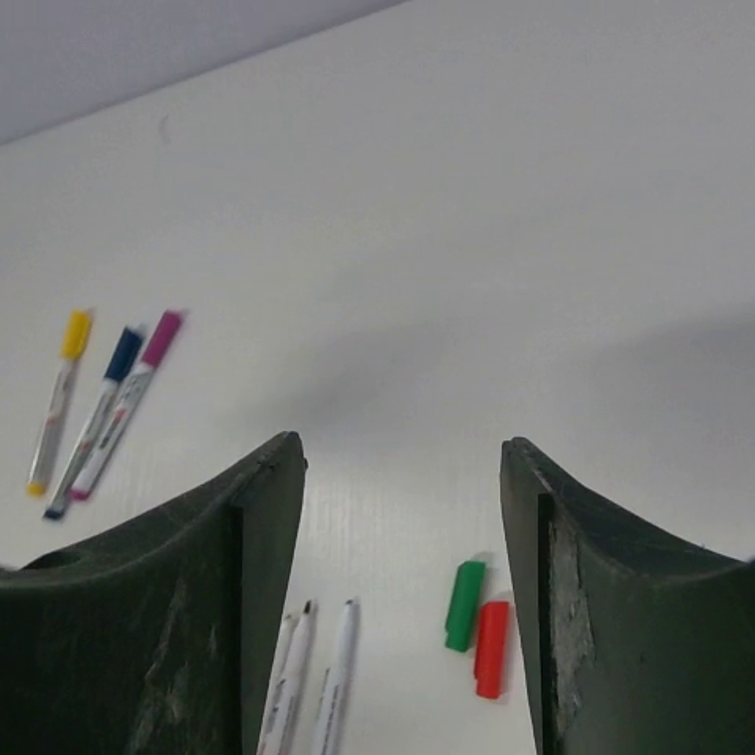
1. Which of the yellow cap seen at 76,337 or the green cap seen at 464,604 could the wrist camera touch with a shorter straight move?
the green cap
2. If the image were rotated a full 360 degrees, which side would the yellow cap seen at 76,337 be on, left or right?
left
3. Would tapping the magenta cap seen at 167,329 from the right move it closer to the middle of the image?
no
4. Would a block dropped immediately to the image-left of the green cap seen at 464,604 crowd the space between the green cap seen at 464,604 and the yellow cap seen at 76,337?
yes
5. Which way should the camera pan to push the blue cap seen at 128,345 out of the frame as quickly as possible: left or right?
right
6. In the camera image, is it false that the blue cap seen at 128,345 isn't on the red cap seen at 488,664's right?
no
